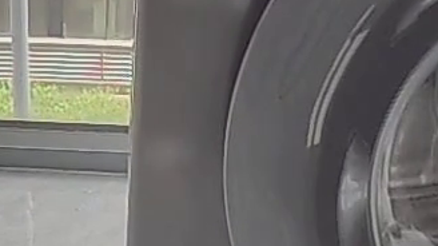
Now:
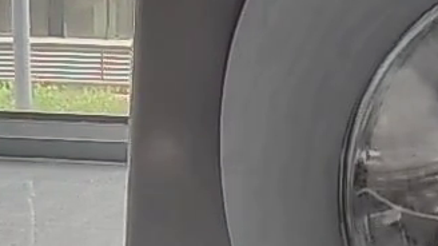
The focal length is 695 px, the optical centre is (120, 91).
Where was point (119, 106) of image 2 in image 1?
[120, 109]
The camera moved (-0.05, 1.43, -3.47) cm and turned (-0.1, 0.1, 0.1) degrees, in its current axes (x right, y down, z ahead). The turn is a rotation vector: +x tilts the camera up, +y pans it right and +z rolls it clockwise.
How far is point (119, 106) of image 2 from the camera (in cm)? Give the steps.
Match in image 1: (120, 109)
Lens distortion: small
Without the rotation = (120, 109) rotated by (0.1, -0.1, -0.1) degrees = (119, 108)
Disparity in y = 108 - 106 = 2 px, too small to triangulate
Depth ≈ 134.4 cm
